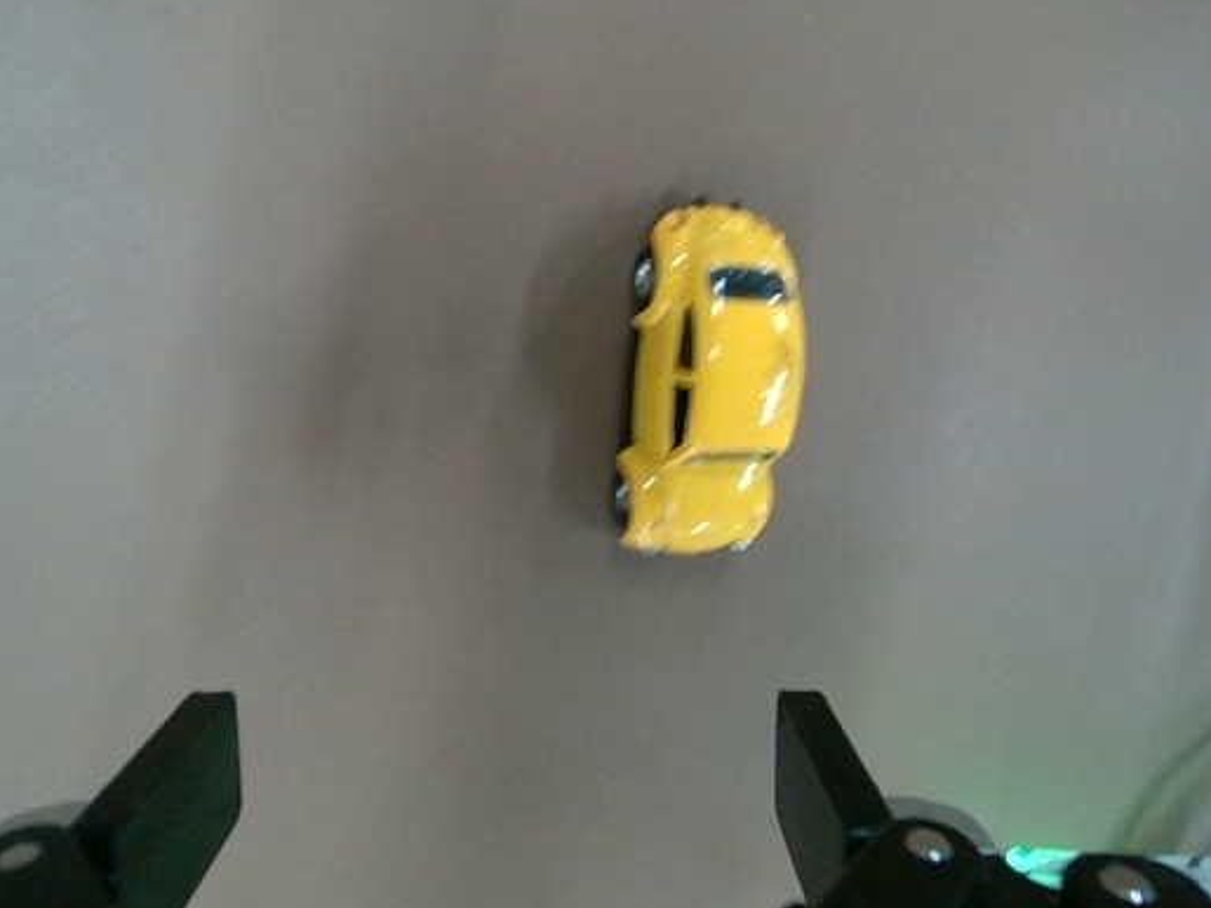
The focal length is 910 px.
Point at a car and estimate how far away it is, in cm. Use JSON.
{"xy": [713, 379], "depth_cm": 25.1}
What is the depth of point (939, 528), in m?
0.334
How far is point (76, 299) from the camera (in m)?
0.223
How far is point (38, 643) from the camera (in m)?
0.235
